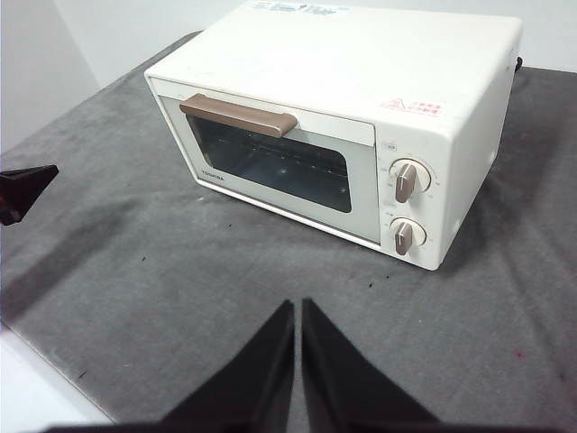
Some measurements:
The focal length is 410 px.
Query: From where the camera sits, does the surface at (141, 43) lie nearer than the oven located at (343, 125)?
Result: Nope.
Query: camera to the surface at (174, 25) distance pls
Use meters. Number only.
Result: 1.140
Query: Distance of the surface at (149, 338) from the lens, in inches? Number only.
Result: 18.2
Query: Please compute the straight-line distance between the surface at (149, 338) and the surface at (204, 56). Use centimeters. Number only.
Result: 33.0
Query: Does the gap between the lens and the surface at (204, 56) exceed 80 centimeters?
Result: Nope.
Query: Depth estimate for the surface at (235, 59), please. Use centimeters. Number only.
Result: 45.5
